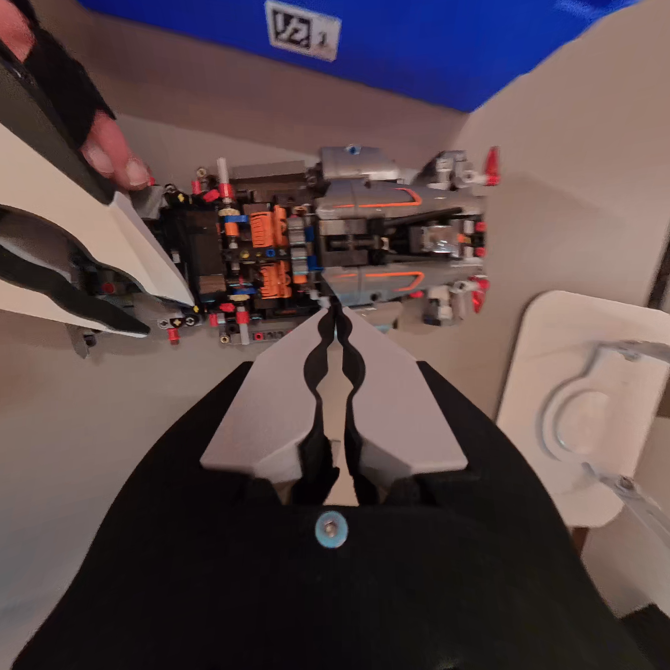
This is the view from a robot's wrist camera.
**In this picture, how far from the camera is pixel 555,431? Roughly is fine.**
10 in

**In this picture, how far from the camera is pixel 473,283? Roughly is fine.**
7 in

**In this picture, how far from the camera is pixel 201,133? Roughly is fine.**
8 in

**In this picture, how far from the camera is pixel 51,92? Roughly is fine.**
4 in

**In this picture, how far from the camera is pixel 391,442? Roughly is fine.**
3 in

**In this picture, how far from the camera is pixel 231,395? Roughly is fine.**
3 in

